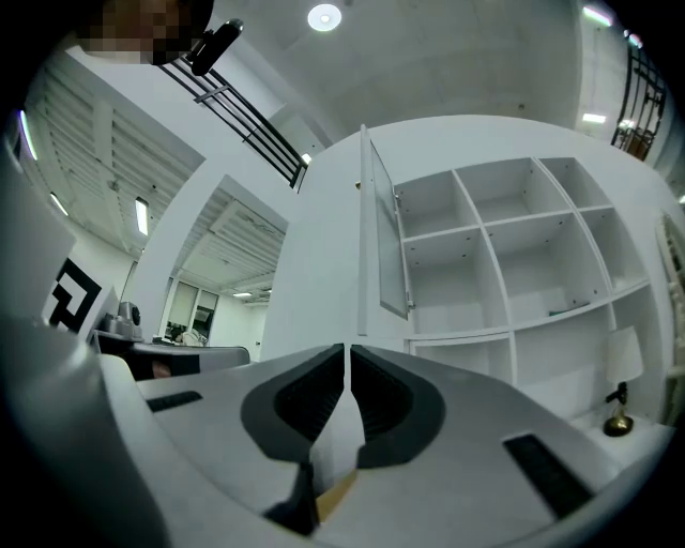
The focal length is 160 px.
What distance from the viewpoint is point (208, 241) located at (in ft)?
7.376

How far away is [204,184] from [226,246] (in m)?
2.154

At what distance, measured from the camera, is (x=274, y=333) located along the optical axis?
1.110 m

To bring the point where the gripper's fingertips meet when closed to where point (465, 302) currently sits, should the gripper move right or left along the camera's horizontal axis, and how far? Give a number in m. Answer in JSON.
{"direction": "right", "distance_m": 0.488}

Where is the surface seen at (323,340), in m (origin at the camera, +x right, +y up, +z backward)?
(-0.118, -0.404, -0.863)

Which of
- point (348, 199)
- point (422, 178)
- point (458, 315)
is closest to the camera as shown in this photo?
point (458, 315)

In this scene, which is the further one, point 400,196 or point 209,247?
point 209,247

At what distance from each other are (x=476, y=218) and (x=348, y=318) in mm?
721

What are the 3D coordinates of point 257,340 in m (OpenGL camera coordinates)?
(-3.424, -2.812, -5.594)

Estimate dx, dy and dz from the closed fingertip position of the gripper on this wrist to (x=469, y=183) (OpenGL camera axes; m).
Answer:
(0.580, 0.448, -0.475)

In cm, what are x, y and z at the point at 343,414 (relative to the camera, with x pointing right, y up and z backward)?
(-0.8, -70.1, -62.3)

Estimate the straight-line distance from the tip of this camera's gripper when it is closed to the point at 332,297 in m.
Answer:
0.858

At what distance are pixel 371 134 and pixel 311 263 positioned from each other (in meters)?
1.777

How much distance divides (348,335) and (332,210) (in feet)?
3.301

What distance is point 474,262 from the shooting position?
54.5 cm

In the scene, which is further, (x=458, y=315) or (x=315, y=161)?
(x=315, y=161)

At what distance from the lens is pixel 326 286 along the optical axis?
3.315ft

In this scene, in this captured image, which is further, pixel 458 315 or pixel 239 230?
pixel 239 230

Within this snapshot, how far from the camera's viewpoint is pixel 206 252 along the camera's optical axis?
9.696ft

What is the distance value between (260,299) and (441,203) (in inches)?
236.42

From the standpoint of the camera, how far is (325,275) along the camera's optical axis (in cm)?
105.3

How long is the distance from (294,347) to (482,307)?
1.022 m

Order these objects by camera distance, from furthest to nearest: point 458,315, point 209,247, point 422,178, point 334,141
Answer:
1. point 334,141
2. point 209,247
3. point 422,178
4. point 458,315

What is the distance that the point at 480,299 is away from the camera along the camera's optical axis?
0.521 metres

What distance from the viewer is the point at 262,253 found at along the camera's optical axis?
2861 mm

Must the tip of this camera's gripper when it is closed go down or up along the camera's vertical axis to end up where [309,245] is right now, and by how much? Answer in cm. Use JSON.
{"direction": "up", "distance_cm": 24.8}

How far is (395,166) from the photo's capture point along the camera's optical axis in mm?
1134
